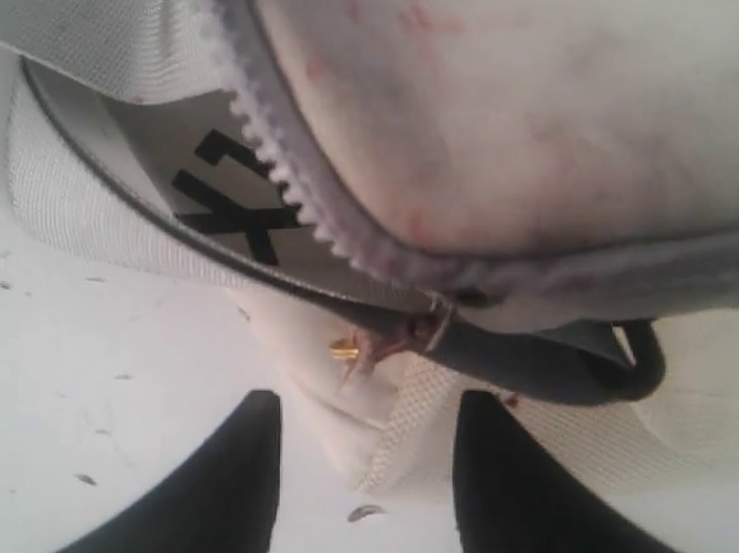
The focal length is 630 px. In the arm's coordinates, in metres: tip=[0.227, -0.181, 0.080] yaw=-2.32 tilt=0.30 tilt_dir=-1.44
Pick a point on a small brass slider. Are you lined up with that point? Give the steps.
Small brass slider: at (349, 350)
Spot straight below the gripper: (335, 358)
Error right in the image ≈ 0.004 m
Error up in the image ≈ 0.002 m
Image right, in the arm's axes = (cos(yaw), sin(yaw)) = (cos(-2.32), sin(-2.32)) = (-0.681, -0.732)
Image up, in the arm's axes = (-sin(yaw), cos(yaw)) = (0.732, -0.681)
Move = error right × image right + error up × image up = 0.004 × (-0.681, -0.732) + 0.002 × (0.732, -0.681) = (-0.001, -0.004) m
New position = tip + move = (0.227, -0.181) + (-0.001, -0.004) = (0.226, -0.185) m
Distance to move = √((-0.001)² + (-0.004)²) = 0.004 m
Lined up (within 0.02 m)? 0.004 < 0.02, so yes
